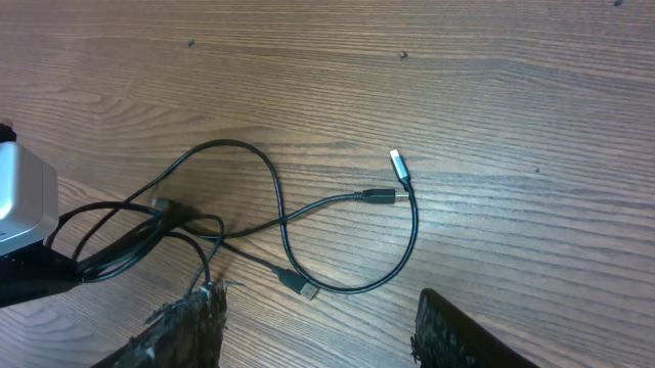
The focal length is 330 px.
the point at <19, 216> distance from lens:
139mm
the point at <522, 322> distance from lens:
256mm
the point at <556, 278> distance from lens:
254mm
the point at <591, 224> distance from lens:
253mm
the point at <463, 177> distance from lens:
289mm
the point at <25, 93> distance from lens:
519mm
